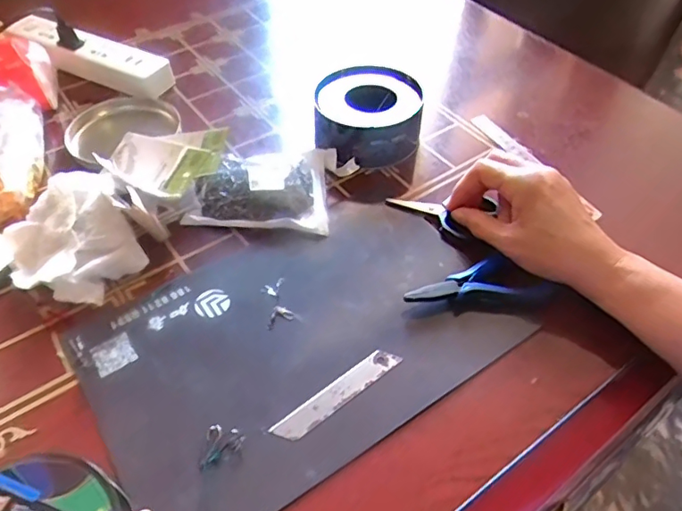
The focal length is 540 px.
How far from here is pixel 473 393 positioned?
395 mm

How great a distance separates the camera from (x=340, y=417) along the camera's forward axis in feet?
1.217

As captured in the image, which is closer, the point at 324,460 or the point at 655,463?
the point at 324,460

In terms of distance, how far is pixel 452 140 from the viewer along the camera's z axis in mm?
609

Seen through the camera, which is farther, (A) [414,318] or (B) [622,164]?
(B) [622,164]

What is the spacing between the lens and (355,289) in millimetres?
447

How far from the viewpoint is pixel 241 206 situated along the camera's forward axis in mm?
489

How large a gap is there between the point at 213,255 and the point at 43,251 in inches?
5.42

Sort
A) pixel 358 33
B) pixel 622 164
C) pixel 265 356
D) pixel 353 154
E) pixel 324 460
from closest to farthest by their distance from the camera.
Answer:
pixel 324 460 < pixel 265 356 < pixel 353 154 < pixel 622 164 < pixel 358 33

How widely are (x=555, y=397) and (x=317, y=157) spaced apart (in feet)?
1.010

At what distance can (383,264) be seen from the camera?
1.529 feet

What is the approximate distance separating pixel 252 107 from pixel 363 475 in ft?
1.392

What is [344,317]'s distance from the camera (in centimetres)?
43.2

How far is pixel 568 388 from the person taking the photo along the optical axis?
0.399 metres

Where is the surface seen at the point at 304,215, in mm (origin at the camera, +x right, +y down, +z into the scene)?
(-33, -36, 490)

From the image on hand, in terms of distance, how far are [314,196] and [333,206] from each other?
0.020 m

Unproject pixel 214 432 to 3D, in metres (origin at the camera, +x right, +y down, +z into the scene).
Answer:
(-0.084, 0.118, 0.360)

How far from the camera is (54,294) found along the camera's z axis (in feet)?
1.413

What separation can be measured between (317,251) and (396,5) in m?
0.679

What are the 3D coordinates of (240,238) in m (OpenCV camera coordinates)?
(-0.090, -0.016, 0.482)

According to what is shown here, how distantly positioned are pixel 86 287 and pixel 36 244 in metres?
0.063

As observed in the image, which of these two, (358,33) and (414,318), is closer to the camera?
(414,318)

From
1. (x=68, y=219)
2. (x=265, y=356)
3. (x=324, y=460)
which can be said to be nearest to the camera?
(x=324, y=460)
